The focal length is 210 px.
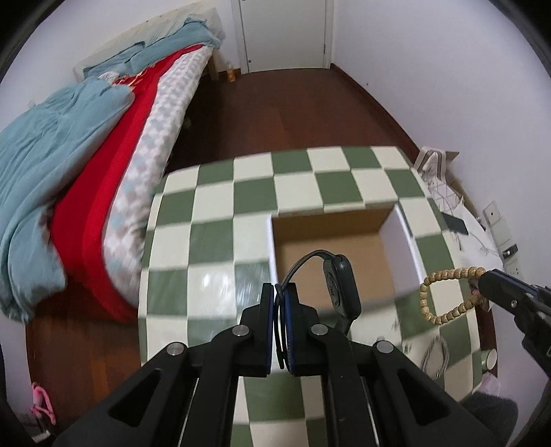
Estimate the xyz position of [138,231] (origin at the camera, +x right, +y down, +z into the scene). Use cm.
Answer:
(-28.2, -0.4, 36.2)

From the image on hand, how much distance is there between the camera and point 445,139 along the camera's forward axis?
716 mm

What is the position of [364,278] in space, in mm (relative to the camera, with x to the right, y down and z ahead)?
(128, 66, 287)

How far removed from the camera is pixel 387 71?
94.8 cm

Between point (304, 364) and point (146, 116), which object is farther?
point (146, 116)

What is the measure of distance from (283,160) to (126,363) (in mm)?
955

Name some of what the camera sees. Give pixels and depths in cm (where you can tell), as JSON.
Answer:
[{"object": "brown floor", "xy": [367, 123], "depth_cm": 119.6}, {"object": "bracelet", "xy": [444, 292]}, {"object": "dark wooden floor", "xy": [276, 103], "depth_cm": 132.6}]

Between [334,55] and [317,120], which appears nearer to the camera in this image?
[317,120]

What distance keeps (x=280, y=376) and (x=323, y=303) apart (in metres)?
0.12

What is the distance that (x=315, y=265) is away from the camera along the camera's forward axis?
30.1 cm

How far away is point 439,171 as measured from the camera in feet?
2.19

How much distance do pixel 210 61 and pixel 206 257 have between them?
6.836ft

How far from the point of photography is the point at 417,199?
0.35 m

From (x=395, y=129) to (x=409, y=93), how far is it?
297mm

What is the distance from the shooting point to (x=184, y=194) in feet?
1.24

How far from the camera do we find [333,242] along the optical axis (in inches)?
12.39

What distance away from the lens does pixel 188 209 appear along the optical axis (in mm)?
359

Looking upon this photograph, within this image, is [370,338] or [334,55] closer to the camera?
[370,338]
